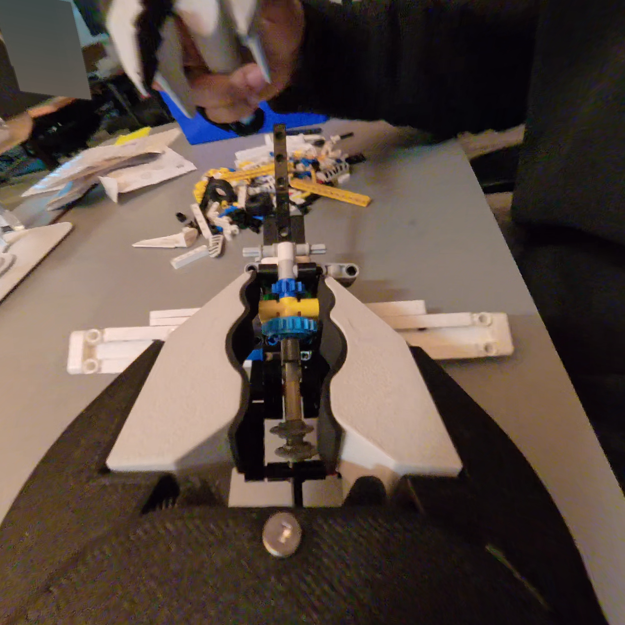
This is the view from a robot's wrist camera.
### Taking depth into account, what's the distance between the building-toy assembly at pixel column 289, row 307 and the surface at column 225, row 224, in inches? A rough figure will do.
10

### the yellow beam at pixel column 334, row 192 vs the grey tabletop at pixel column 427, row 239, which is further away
yellow beam

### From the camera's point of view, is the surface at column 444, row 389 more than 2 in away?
yes

